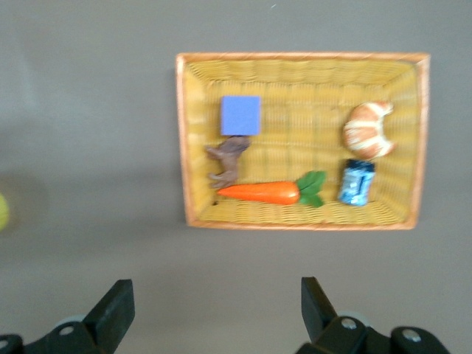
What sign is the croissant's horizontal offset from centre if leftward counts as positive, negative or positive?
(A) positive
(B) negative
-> (B) negative
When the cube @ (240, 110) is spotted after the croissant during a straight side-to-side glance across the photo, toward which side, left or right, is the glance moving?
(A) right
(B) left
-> (B) left
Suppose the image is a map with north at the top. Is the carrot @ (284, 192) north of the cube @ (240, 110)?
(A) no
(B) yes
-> (A) no
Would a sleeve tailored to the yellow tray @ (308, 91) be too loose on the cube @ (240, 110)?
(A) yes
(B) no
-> (A) yes
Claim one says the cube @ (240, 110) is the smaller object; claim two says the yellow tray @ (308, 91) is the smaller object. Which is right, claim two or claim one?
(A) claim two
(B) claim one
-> (B) claim one
